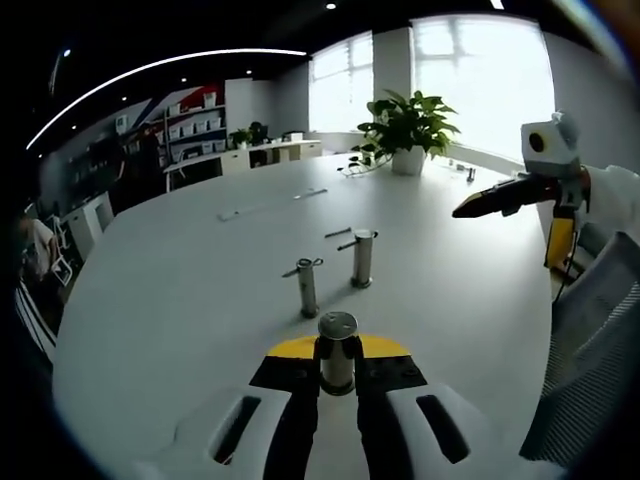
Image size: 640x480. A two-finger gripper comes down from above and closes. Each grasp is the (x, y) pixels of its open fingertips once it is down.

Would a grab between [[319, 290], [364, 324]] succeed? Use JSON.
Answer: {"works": false, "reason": "finger_hits_object"}

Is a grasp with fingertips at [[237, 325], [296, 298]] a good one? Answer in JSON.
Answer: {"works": false, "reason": "finger_hits_object"}

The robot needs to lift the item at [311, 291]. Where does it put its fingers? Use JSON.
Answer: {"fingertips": [[295, 278], [319, 303]]}

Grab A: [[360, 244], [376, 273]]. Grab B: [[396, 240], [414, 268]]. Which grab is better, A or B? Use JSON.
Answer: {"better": "A", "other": "misses"}

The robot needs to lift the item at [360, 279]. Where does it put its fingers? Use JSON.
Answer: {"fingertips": [[340, 256], [379, 266]]}

